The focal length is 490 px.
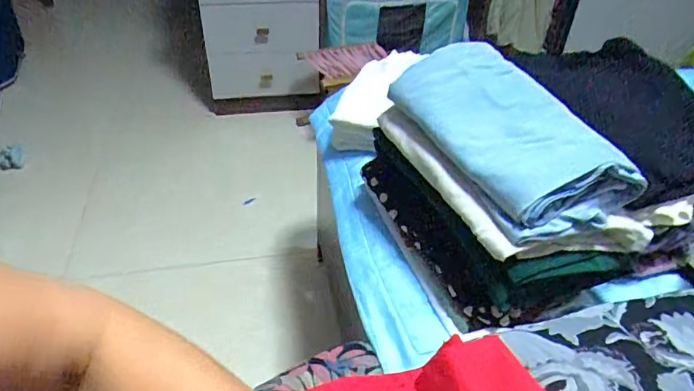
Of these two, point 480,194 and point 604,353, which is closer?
point 604,353

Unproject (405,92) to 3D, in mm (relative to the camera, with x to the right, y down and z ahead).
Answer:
(71, -125, 596)

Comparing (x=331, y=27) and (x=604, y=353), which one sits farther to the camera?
(x=331, y=27)

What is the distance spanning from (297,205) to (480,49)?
110.4 cm

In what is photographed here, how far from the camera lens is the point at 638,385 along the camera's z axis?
1.375ft

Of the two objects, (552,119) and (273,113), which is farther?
(273,113)

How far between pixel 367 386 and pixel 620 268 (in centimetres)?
30.6

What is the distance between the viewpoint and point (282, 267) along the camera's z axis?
1450 millimetres

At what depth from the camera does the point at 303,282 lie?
1465 millimetres

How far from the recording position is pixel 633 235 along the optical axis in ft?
1.691

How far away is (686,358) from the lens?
449 mm

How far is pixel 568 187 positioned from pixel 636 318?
0.509ft

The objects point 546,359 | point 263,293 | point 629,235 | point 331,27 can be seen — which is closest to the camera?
point 546,359

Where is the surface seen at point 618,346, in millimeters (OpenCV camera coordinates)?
(252, 140, 457)

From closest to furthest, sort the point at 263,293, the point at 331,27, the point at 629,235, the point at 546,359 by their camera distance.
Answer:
the point at 546,359, the point at 629,235, the point at 263,293, the point at 331,27

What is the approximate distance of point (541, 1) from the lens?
6.988 feet

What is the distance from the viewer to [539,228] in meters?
0.489

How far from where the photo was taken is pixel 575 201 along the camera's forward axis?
498 millimetres

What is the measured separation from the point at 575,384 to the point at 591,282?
0.554ft

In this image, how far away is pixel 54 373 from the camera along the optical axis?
256 mm

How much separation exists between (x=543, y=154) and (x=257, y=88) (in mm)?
1536

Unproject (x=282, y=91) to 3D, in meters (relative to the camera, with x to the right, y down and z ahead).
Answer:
(-0.245, -0.394, 1.859)

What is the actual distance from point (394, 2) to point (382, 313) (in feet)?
4.574
